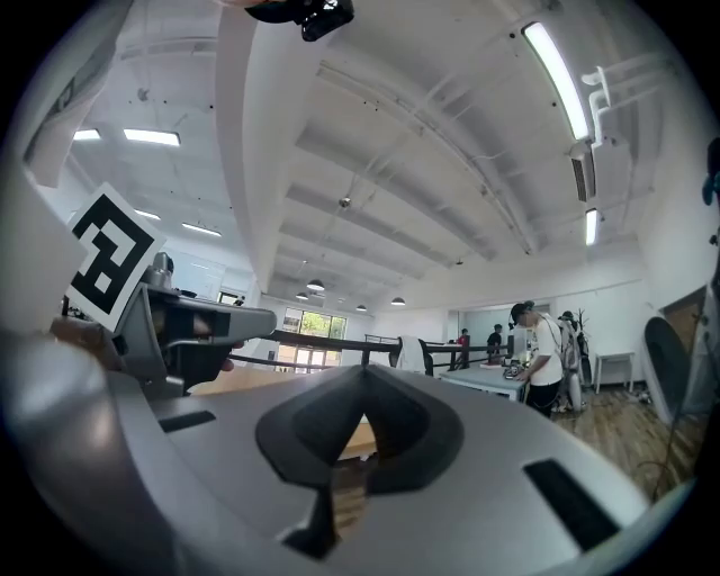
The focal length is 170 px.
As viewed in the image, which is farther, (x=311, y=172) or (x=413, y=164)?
(x=311, y=172)

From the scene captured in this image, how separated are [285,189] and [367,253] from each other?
3274mm

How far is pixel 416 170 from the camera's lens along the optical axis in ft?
7.868

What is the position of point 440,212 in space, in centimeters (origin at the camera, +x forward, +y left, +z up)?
(326.4, -162.3, 152.4)

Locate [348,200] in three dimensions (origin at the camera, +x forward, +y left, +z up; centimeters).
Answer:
(229.6, 22.4, 119.9)

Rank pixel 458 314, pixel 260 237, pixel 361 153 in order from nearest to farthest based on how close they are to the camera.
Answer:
pixel 361 153
pixel 260 237
pixel 458 314

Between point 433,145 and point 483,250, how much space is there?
11.374 feet

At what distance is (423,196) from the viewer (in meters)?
2.931

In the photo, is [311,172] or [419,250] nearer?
[311,172]

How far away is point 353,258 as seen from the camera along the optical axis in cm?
581.4

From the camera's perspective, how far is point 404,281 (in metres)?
6.993

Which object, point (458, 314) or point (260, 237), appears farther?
point (458, 314)

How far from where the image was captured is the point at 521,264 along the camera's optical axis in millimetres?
3704

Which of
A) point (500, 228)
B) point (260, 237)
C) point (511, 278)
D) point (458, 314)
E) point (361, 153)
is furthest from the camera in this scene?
point (458, 314)

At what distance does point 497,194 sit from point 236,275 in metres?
7.046

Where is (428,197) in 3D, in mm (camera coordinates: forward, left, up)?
(2942, -1233, 1663)

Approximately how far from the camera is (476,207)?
282.5 centimetres

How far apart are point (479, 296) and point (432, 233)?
2.455 metres

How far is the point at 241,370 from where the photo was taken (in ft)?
2.547

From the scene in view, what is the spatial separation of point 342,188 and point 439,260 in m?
3.730

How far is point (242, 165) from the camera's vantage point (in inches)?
40.34

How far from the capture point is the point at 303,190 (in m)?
3.320

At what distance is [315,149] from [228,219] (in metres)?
3.125
